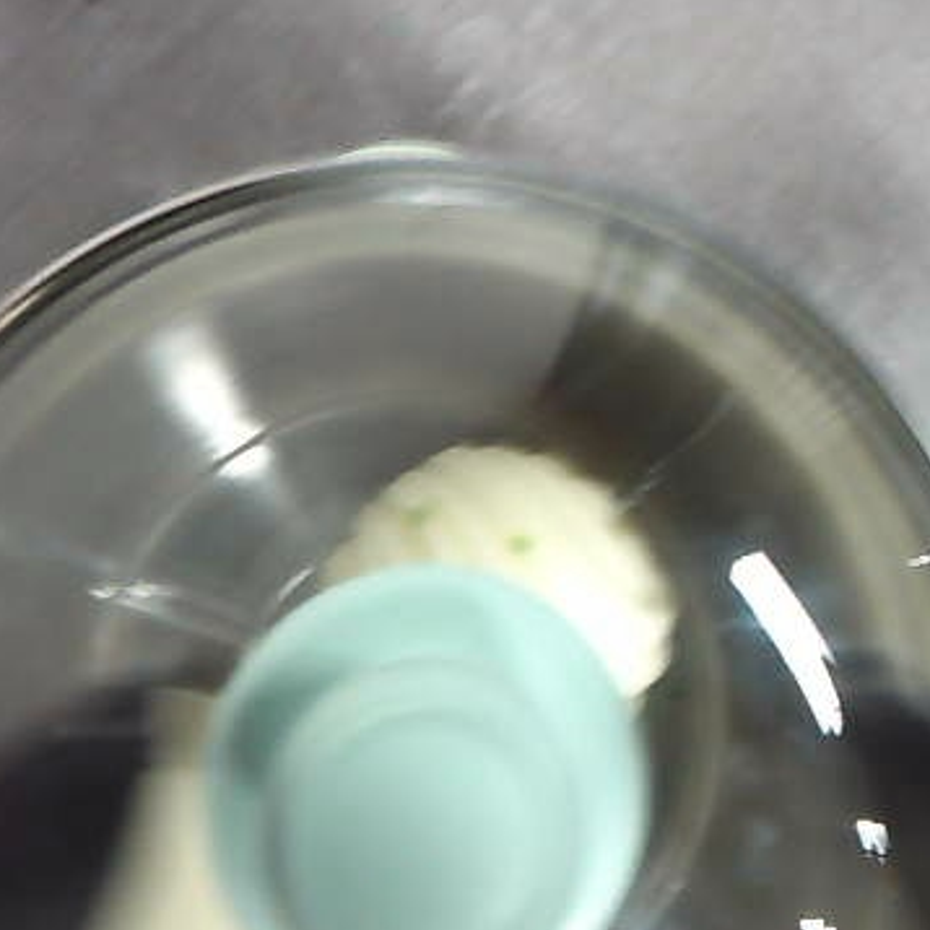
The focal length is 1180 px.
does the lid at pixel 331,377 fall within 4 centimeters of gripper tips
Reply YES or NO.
NO.

